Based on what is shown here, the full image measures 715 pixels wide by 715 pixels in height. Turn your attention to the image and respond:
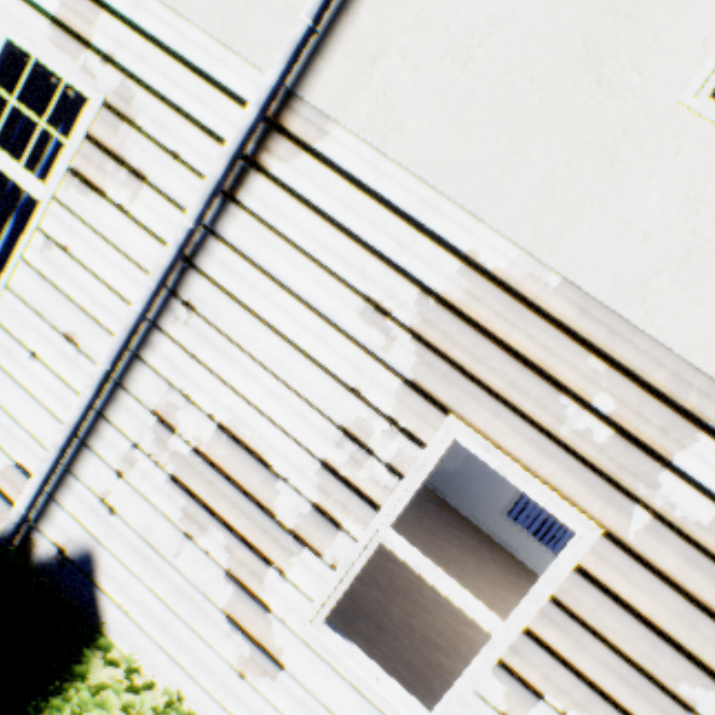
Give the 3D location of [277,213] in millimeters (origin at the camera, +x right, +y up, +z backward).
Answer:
(-455, 806, -4466)

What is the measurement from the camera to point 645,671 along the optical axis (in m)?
3.35

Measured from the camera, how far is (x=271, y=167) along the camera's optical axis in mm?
4518

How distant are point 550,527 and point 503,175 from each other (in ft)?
33.8

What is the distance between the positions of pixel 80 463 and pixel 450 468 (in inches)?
394

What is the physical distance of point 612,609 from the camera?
3455mm

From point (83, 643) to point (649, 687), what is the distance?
342cm

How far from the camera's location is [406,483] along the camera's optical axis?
3.94 metres

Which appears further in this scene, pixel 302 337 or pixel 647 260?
pixel 302 337

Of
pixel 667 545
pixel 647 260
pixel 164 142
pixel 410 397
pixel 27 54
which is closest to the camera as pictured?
pixel 667 545

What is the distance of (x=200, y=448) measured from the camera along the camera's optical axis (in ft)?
14.7

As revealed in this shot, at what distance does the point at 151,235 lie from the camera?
188 inches

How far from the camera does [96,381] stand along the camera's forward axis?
4666 millimetres

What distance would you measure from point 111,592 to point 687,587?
356cm

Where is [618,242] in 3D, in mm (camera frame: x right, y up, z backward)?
(1351, 562, -3706)

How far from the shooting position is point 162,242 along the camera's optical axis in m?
4.75

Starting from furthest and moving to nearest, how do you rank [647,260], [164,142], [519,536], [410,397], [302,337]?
[519,536], [164,142], [302,337], [410,397], [647,260]

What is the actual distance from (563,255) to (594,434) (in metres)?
0.96

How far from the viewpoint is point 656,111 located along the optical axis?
3.73 meters

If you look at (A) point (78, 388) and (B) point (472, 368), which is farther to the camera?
(A) point (78, 388)

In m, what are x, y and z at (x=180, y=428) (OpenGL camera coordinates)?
(-1.11, -0.48, -4.55)

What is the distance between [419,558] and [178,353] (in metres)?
2.00

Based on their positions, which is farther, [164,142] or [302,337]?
[164,142]
